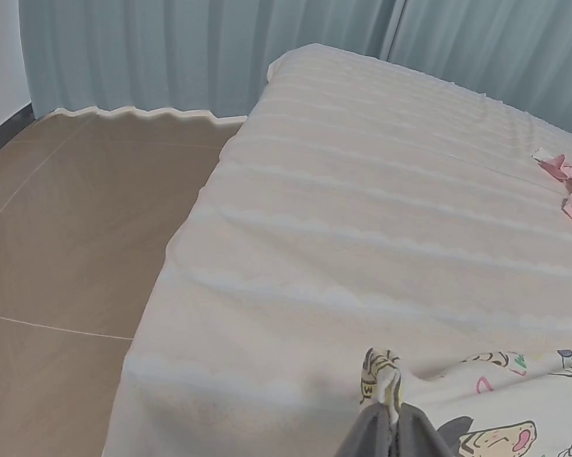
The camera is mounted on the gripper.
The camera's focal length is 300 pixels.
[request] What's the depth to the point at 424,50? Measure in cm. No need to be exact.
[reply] Roughly 105cm.
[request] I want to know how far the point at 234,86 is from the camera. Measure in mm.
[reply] Roughly 1312mm from the viewpoint.
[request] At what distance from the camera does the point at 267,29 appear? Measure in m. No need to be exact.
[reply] Estimated at 1.13m.
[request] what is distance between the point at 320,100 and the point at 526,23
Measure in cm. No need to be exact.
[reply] The distance is about 115cm.
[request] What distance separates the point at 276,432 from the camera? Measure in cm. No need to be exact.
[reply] About 15cm.
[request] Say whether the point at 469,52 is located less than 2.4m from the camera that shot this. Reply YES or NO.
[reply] YES.
